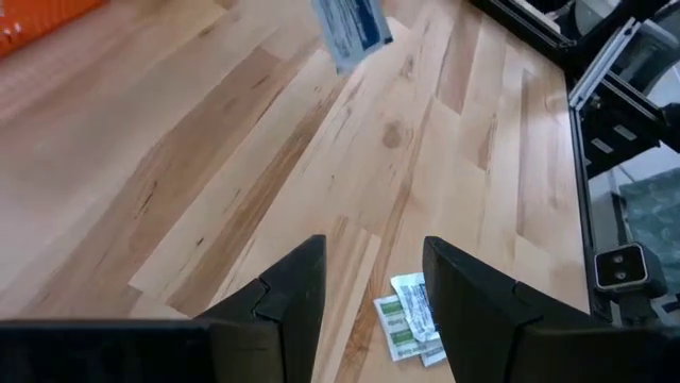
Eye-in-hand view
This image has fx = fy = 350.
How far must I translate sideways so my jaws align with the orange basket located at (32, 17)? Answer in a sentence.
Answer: To be in line with the orange basket located at (32, 17), the fingertips should slide 210 mm left.
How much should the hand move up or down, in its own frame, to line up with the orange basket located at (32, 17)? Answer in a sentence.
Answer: The gripper's vertical error to the orange basket located at (32, 17), expressed in its own frame, is 87 mm up.
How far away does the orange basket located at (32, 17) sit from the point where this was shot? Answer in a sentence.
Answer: The depth of the orange basket located at (32, 17) is 220 mm.
